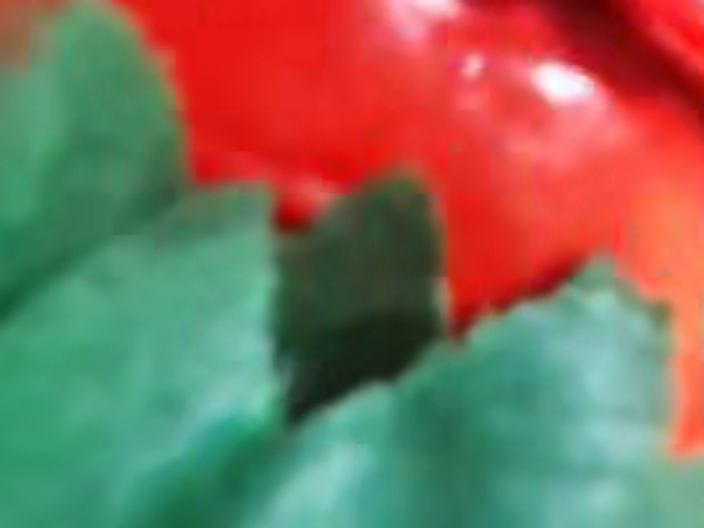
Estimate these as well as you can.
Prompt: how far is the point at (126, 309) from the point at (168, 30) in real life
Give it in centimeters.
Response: approx. 2.3cm

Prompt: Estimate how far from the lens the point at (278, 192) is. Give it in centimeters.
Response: approx. 6.4cm

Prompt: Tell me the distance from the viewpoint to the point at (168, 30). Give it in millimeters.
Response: approx. 62mm

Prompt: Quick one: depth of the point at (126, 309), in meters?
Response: approx. 0.054m

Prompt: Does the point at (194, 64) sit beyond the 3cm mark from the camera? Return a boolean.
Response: true

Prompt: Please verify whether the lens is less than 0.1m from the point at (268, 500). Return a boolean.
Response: true

